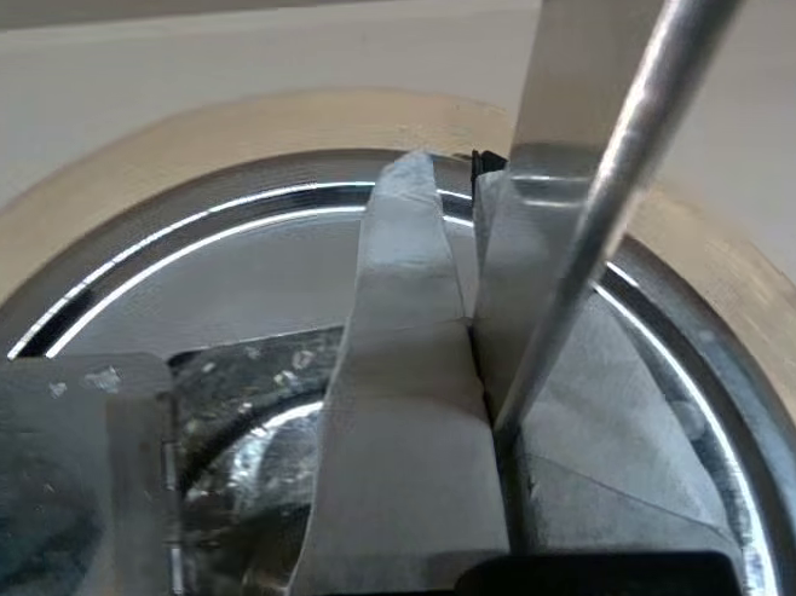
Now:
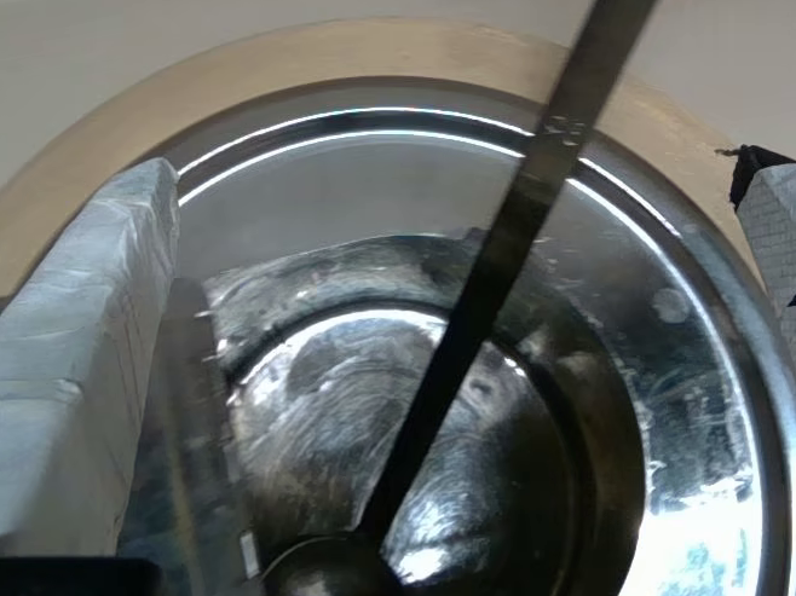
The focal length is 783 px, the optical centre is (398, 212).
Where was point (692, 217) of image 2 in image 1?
[709, 323]
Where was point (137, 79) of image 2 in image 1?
[116, 137]
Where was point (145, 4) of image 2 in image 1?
[134, 60]
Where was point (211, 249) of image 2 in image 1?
[177, 325]
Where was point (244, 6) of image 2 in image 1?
[238, 69]
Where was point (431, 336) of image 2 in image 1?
hidden
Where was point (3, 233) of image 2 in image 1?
out of view
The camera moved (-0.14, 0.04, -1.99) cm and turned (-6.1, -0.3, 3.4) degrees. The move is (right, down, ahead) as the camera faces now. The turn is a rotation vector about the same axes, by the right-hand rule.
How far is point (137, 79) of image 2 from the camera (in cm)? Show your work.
Same point in image 1: (116, 137)
Lens distortion: small
Corrected for the turn = (116, 137) rotated by (6.1, 0.3, -3.4) degrees = (110, 69)
Parallax in x = 110 - 137 = -27 px
Pixels from centre = 110 - 398 = -288 px
Depth = (focal length * move right - pixels from centre * move ahead) / parallax = (783 * (-0.14) - (-288) * (-1.99)) / (-27) = (-109.62 - 573.12) / (-27) = -682.74 / (-27) = 25.3 cm
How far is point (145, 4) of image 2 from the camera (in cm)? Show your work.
Same point in image 1: (134, 60)
Lens distortion: small
Corrected for the turn = (134, 60) rotated by (6.1, 0.3, -3.4) degrees = (121, -12)
Parallax in x = 121 - 145 = -24 px
Pixels from centre = 121 - 398 = -277 px
Depth = (focal length * move right - pixels from centre * move ahead) / parallax = (783 * (-0.14) - (-277) * (-1.99)) / (-24) = (-109.62 - 551.23) / (-24) = -660.85 / (-24) = 27.5 cm
